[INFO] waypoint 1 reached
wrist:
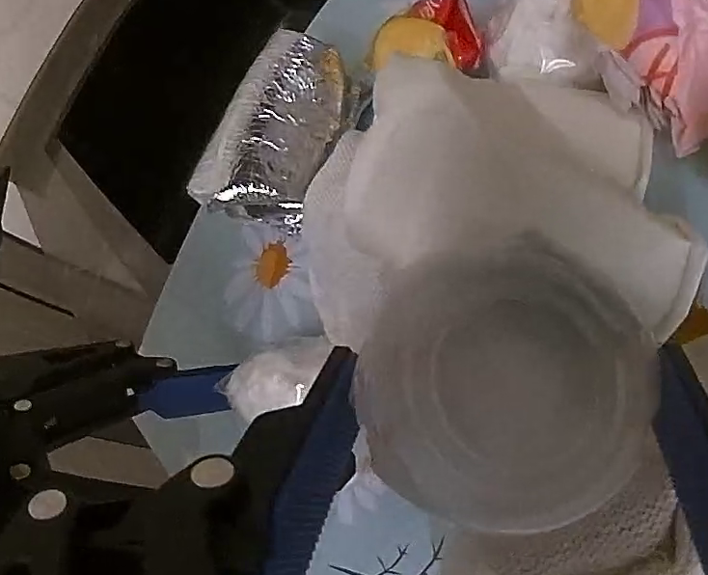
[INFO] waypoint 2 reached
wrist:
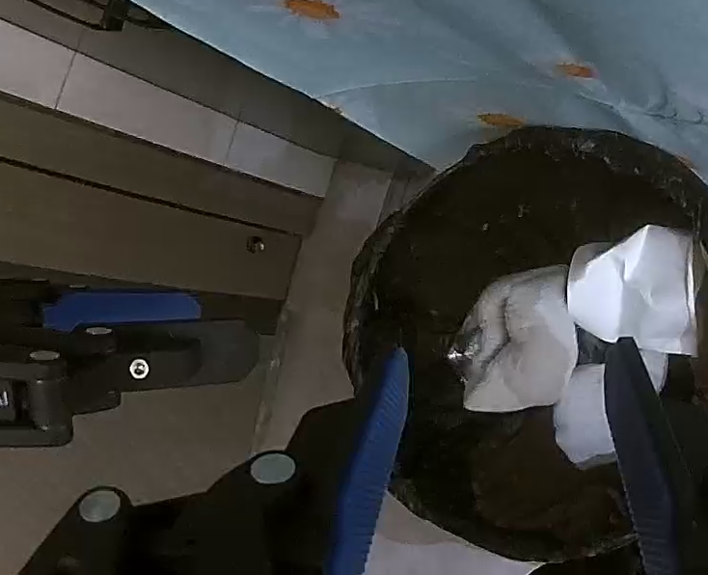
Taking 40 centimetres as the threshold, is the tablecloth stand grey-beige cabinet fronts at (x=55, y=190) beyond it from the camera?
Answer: yes
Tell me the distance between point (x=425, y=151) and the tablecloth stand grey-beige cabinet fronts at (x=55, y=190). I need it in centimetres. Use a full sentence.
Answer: Point (x=425, y=151) and the tablecloth stand grey-beige cabinet fronts at (x=55, y=190) are 55.5 centimetres apart.
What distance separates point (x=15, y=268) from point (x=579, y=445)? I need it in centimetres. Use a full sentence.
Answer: Taking depth into account, point (x=15, y=268) and point (x=579, y=445) are 70.7 centimetres apart.
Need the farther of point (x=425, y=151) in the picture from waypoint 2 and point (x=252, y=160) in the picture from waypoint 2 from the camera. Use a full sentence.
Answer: Between point (x=425, y=151) in the picture from waypoint 2 and point (x=252, y=160) in the picture from waypoint 2, the greater distance from the camera belongs to point (x=252, y=160) in the picture from waypoint 2.
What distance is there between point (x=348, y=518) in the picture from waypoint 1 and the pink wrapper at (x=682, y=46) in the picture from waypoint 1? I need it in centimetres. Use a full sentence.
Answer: The actual distance between point (x=348, y=518) in the picture from waypoint 1 and the pink wrapper at (x=682, y=46) in the picture from waypoint 1 is close to 19.1 centimetres.
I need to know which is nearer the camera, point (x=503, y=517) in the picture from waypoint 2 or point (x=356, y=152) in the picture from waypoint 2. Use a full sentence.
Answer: Of point (x=503, y=517) in the picture from waypoint 2 and point (x=356, y=152) in the picture from waypoint 2, the camera is closer to point (x=503, y=517) in the picture from waypoint 2.
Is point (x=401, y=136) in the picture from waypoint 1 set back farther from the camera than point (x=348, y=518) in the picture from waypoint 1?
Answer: no
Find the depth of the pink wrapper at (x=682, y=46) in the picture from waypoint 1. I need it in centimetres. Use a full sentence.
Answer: The distance between the lens and the pink wrapper at (x=682, y=46) in the picture from waypoint 1 is 12.1 centimetres.
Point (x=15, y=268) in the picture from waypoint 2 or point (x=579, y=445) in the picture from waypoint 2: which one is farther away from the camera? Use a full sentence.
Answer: Comparing point (x=579, y=445) in the picture from waypoint 2 and point (x=15, y=268) in the picture from waypoint 2, the more distant object is point (x=15, y=268) in the picture from waypoint 2.
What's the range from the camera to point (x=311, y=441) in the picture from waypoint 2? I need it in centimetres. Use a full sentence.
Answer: In camera coordinates, point (x=311, y=441) in the picture from waypoint 2 has a depth of 9.6 centimetres.
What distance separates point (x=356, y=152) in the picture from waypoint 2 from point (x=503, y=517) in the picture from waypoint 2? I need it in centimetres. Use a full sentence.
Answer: The distance from point (x=356, y=152) in the picture from waypoint 2 to point (x=503, y=517) in the picture from waypoint 2 is 81.4 centimetres.
